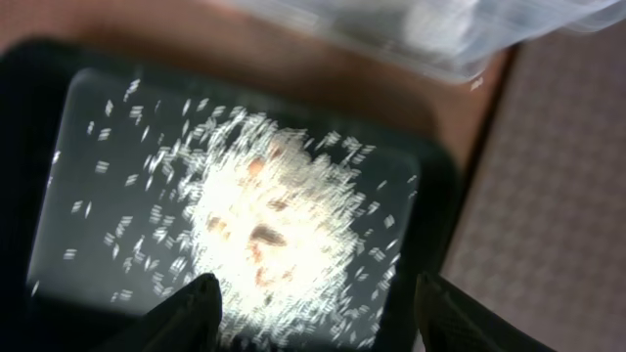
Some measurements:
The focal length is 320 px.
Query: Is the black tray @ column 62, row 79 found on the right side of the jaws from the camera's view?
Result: no
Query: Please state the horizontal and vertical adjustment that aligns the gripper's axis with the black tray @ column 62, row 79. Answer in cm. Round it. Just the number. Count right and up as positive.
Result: [-16, 4]
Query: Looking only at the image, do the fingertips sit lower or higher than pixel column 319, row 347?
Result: higher
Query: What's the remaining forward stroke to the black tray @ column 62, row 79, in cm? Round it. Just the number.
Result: 14
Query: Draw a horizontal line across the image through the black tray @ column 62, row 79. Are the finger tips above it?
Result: no
